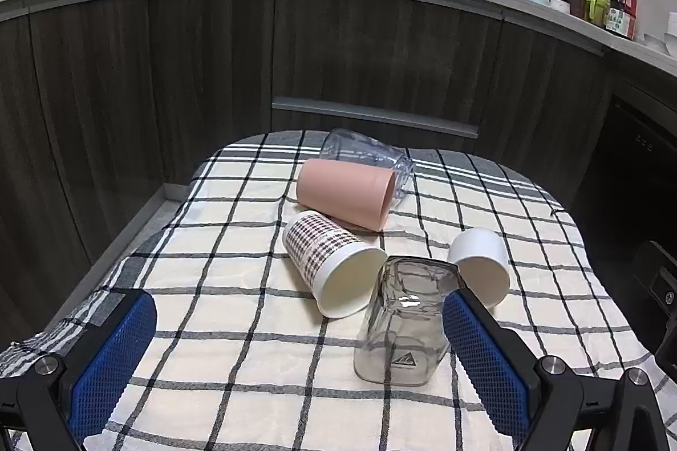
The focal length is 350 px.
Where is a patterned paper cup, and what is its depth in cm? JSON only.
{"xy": [336, 264], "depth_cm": 26.5}
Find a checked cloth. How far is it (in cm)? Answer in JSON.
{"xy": [244, 432], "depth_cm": 20.0}
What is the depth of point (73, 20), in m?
0.582
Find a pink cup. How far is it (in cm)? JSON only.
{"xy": [352, 193], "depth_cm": 37.9}
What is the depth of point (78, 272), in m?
0.752
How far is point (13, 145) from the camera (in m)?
0.502
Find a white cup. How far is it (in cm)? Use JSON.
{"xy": [479, 254], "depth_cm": 28.0}
